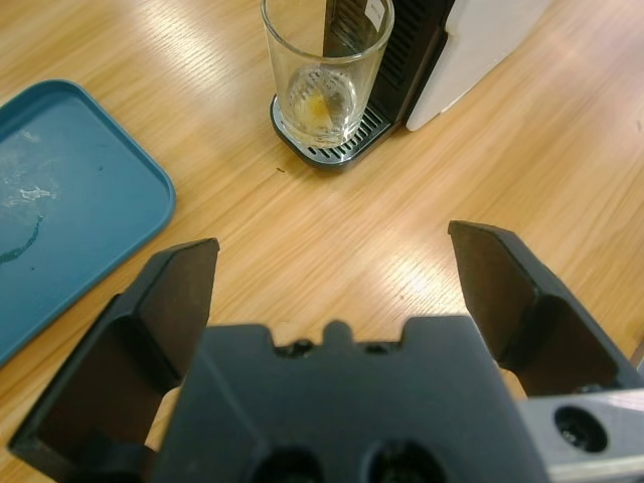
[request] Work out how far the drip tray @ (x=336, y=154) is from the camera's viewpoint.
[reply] 23.5 centimetres
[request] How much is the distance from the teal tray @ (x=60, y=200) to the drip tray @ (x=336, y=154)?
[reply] 21.7 centimetres
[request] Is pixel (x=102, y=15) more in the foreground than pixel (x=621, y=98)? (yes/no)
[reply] yes
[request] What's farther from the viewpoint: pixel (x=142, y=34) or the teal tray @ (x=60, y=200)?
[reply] pixel (x=142, y=34)
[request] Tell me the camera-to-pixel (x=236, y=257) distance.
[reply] 23.5 centimetres
